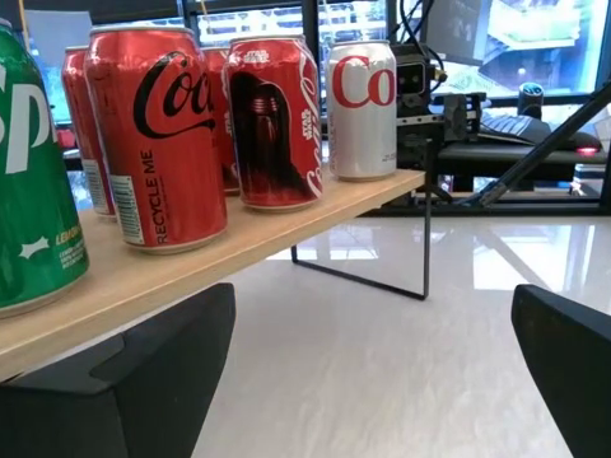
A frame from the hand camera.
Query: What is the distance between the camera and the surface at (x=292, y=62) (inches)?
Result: 10.7
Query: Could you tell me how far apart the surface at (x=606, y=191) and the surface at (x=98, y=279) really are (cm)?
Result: 76.7
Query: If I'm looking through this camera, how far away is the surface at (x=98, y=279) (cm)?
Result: 22.1
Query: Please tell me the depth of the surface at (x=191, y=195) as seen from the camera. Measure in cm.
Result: 23.8
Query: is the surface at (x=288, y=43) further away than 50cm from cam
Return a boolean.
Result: false
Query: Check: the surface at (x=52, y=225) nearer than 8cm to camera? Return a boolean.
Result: false
